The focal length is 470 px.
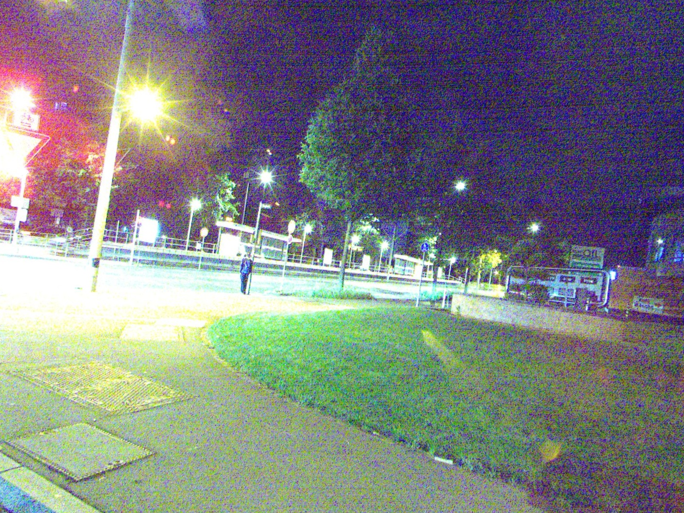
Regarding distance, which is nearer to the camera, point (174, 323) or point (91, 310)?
point (174, 323)

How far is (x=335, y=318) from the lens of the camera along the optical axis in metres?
9.06

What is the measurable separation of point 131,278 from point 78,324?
13.4 meters

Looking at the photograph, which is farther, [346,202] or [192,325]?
[346,202]

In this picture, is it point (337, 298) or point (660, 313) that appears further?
point (660, 313)

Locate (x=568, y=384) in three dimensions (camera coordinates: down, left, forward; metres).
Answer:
(1.39, -2.55, 5.35)

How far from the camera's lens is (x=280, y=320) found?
9.45m

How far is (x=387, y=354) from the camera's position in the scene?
6.24 metres

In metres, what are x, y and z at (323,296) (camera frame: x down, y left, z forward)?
(1.80, 0.90, 22.28)

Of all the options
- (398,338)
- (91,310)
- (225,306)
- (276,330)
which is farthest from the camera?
(225,306)

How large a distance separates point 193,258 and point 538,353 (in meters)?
39.1

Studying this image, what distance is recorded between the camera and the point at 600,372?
5734mm

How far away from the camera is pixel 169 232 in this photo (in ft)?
212

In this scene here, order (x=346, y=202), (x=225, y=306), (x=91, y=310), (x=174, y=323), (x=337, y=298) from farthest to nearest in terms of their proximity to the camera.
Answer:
(x=346, y=202) → (x=337, y=298) → (x=225, y=306) → (x=91, y=310) → (x=174, y=323)

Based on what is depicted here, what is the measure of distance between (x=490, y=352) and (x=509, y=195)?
4127 centimetres

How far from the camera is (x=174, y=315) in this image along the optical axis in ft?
32.9

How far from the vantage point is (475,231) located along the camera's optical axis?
3585 cm

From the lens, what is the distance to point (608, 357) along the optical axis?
6.22 metres

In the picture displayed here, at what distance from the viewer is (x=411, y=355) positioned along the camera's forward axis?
617 cm

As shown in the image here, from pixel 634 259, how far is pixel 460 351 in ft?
201

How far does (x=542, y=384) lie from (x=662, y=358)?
7.70 ft

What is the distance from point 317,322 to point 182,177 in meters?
52.4

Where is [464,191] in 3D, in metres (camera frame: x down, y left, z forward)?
(-4.81, -9.43, 36.77)
